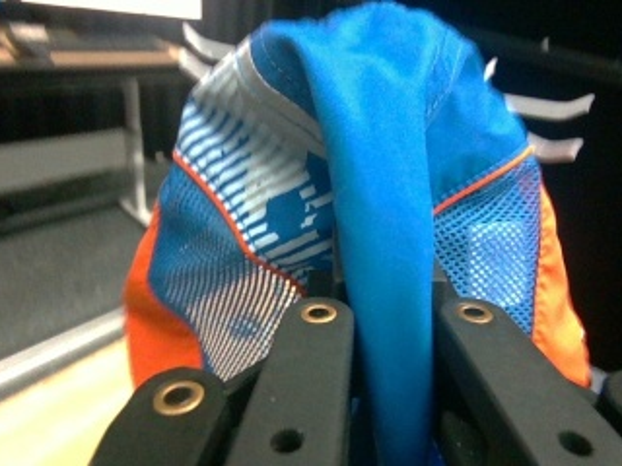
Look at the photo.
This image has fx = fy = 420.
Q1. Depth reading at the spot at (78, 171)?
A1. 168.6 cm

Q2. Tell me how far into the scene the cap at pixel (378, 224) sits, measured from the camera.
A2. 8.1 cm

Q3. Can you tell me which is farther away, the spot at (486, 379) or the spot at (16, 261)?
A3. the spot at (16, 261)

